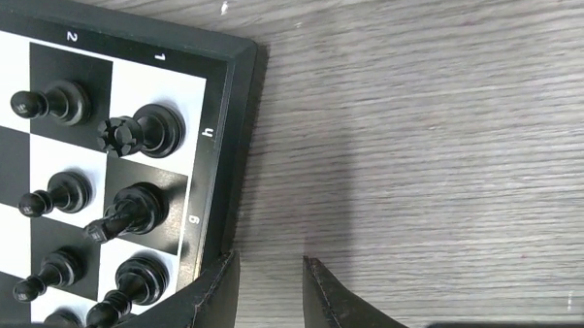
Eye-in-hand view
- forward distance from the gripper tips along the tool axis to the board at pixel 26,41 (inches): 1.9
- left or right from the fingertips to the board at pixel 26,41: left
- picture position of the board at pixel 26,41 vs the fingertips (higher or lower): higher
